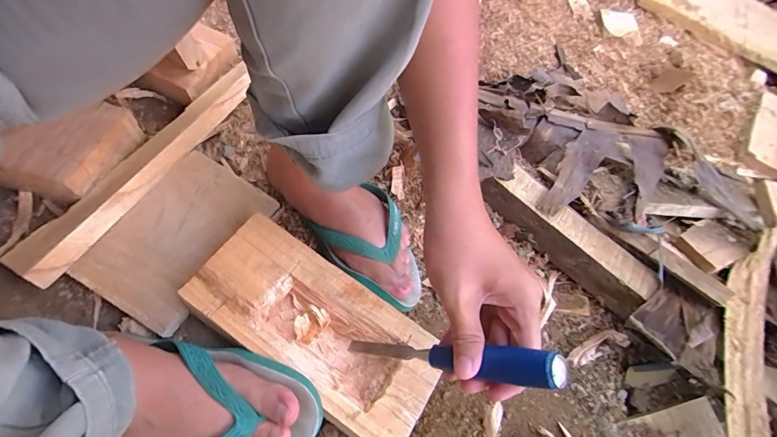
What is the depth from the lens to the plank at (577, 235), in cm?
50.8
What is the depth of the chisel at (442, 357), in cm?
32.8
